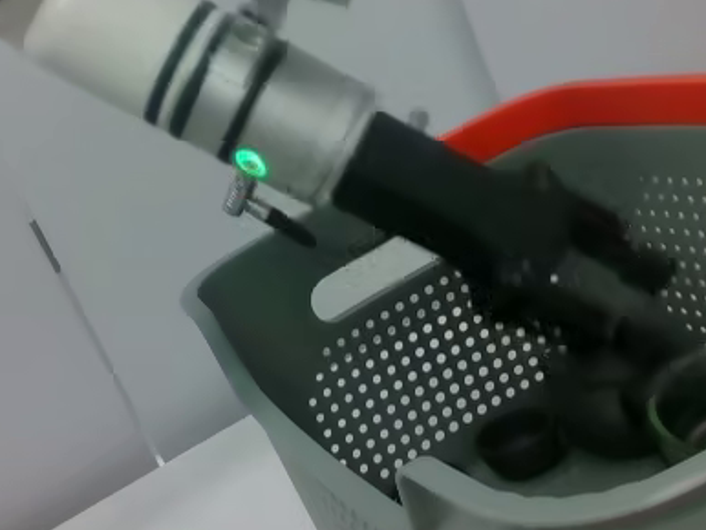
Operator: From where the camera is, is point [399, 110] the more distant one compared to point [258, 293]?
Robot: yep
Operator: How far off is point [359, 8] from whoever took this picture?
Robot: 83.4 cm
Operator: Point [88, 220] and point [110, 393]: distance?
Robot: 14.0 cm
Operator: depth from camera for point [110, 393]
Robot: 85.8 cm
